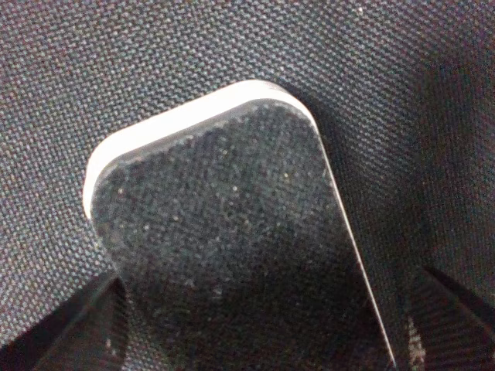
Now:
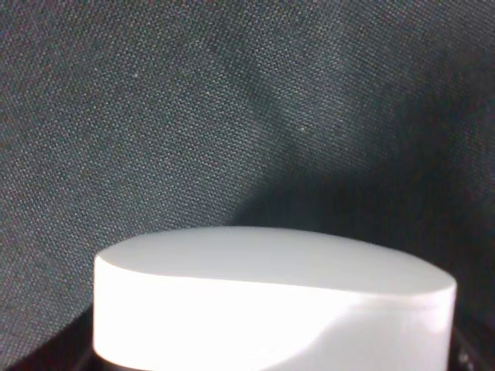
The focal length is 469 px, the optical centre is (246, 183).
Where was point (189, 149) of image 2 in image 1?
[167, 20]
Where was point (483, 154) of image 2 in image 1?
out of view
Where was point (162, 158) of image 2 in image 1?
[117, 31]
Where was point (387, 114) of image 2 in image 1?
out of view
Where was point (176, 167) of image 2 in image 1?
[142, 49]
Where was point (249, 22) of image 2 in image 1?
out of view
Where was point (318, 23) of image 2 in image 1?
out of view
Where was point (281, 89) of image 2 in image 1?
out of view
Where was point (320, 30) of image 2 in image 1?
out of view
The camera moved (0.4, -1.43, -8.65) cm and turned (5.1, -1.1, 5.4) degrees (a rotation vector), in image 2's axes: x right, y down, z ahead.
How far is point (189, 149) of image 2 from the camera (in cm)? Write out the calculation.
Match in image 1: (167, 20)
Lens distortion: small
With the camera's turn undone = (167, 20) rotated by (-5.1, 1.1, -5.4) degrees = (166, 73)
Parallax in y = 73 - 149 = -76 px
Pixels from centre = 73 - 183 = -110 px
Depth = (focal length * move down - pixels from centre * move ahead) / parallax = (469 * (-1.43) - (-110) * (-8.65)) / (-76) = (-670.67 - 951.5) / (-76) = -1622.17 / (-76) = 21.3 cm
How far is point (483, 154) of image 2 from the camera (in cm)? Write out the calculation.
Match in image 1: out of view, so can't triangulate
Depth by eye: about 23.3 cm
